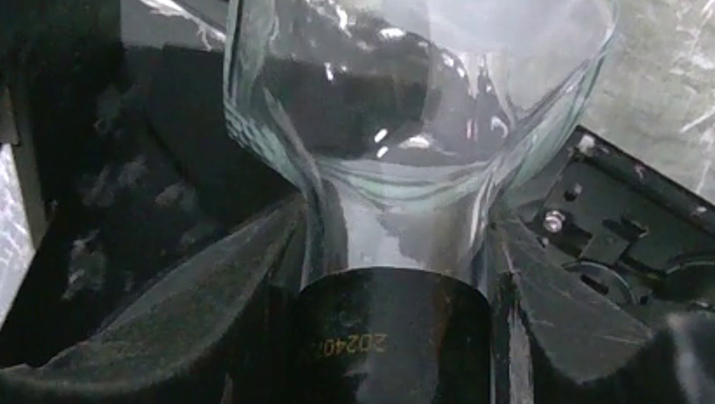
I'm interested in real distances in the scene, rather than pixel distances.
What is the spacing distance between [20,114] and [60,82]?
0.038 ft

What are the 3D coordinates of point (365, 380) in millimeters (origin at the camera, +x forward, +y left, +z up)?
(113, -1, -25)

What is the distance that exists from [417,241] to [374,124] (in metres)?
0.02

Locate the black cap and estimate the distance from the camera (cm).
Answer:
[389,385], 11.2 cm

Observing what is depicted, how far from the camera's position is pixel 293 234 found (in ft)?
0.40

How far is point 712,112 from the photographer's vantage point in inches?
13.67

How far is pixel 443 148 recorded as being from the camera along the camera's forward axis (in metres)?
0.13

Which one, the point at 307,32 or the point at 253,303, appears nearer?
the point at 253,303

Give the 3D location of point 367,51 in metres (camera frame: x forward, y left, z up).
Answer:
(0.130, -0.002, 0.026)

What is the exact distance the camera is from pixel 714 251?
1.202ft

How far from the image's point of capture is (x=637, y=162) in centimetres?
37.0

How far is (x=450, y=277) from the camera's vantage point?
0.12 m

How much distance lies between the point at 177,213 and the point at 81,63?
0.117 feet

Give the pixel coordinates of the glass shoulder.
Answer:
(415, 89)

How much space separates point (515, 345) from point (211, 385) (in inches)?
1.43

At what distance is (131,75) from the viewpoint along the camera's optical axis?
0.18 meters

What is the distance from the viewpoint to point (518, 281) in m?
0.10

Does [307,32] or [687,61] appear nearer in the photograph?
[307,32]

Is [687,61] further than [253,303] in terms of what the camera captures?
Yes
